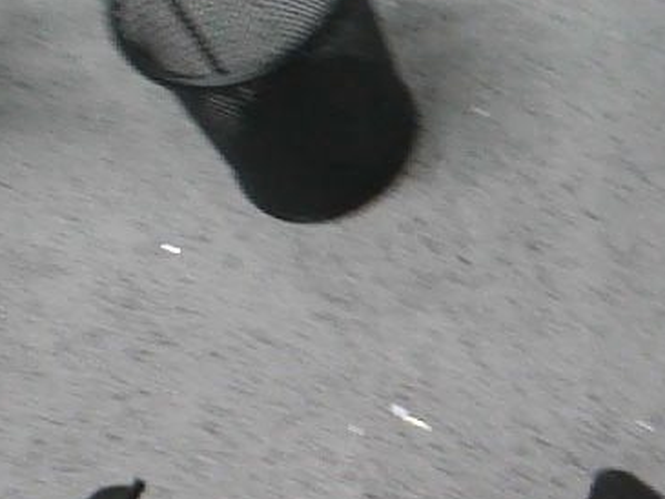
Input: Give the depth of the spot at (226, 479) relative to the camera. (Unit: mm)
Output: 322
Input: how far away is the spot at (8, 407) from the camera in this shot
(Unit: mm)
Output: 364
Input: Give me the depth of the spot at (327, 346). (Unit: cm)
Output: 33.5
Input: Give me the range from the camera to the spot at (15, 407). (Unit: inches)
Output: 14.3
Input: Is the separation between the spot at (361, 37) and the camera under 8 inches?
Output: no
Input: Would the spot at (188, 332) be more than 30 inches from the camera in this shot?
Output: no
